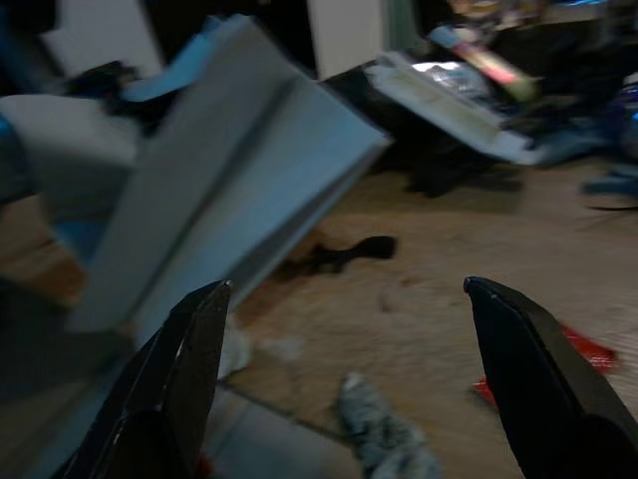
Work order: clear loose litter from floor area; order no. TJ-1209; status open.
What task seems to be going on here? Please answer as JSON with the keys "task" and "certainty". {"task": "picking up or sorting scattered items with a gripper", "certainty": "likely, but nothing is clearly being grasped"}
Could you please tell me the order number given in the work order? TJ-1209
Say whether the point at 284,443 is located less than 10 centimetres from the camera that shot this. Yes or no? no
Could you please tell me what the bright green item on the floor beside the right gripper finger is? It's red, not green; possibly a wrapper.
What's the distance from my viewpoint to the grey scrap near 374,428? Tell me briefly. Roughly 19.2 centimetres from the viewpoint.
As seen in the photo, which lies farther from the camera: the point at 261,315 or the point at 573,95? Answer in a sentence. The point at 573,95 is the more distant one.
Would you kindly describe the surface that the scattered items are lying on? The items are scattered over a dimly lit, tan or brownish floor-like surface.
